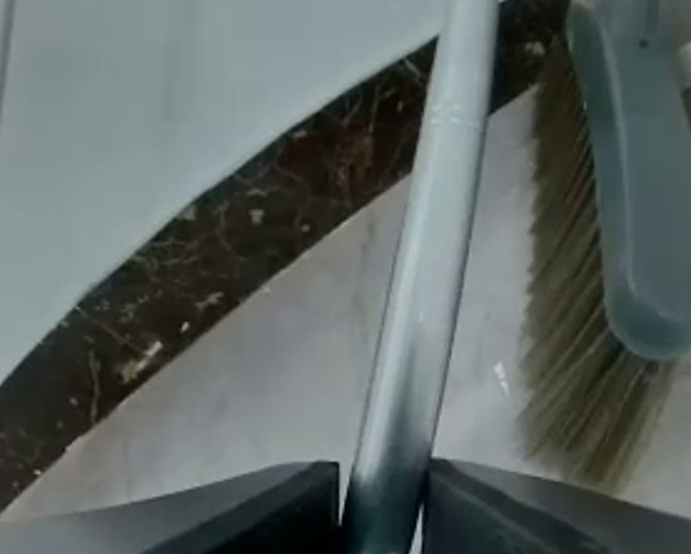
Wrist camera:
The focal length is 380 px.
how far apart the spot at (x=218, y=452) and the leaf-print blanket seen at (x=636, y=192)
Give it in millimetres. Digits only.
not found
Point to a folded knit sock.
no folded knit sock in view
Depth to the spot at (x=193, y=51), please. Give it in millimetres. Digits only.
209
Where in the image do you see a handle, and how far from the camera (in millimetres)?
(x=435, y=190), 102 millimeters
